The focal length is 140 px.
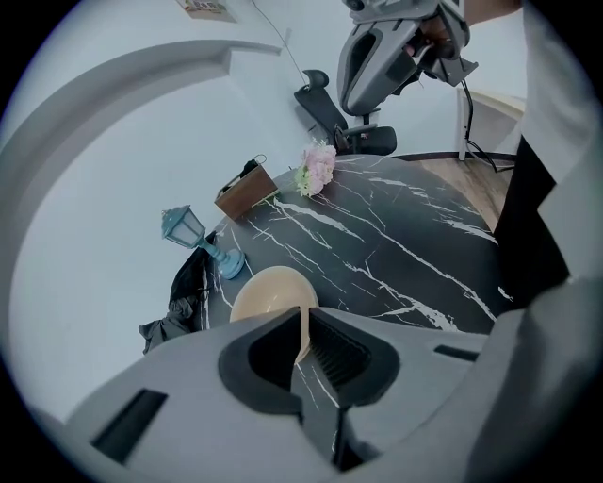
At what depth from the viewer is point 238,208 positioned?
1.512ft

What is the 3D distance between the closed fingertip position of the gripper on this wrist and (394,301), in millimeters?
102

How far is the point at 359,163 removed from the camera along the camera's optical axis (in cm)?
33.7

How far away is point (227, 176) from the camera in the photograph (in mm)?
615

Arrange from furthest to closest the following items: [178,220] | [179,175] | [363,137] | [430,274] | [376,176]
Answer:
1. [363,137]
2. [179,175]
3. [376,176]
4. [178,220]
5. [430,274]

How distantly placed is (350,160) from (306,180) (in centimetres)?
16.5

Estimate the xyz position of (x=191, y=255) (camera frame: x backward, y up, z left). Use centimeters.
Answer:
(-40.1, -5.4, 37.4)

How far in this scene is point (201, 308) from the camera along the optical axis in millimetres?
284

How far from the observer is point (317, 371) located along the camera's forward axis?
0.129 meters

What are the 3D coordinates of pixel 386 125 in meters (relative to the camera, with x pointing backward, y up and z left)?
(-1.061, 1.119, -0.818)

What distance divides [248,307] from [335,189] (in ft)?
0.958

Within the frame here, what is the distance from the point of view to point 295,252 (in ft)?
0.840

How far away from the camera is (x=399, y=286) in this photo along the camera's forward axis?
5.77 inches

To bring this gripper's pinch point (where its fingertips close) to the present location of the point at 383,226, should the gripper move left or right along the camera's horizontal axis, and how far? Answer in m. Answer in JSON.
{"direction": "right", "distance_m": 0.116}

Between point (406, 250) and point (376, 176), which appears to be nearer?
point (406, 250)

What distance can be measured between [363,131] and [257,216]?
2.954 feet

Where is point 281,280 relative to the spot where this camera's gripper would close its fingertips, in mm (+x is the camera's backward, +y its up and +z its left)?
(-73, -2, 38)

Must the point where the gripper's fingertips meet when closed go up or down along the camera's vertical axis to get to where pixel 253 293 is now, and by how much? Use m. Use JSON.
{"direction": "down", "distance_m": 0.023}

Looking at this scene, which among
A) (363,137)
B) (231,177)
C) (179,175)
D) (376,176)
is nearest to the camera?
(376,176)

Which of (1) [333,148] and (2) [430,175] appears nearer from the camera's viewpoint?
(2) [430,175]

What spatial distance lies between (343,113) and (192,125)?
4.276ft

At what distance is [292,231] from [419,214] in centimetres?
23.2

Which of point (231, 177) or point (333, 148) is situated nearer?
point (333, 148)

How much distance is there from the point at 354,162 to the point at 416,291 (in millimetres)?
346

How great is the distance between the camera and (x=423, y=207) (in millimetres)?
186

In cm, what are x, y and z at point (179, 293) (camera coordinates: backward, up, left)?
(-27.6, -13.7, 31.1)

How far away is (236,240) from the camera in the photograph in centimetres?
38.6
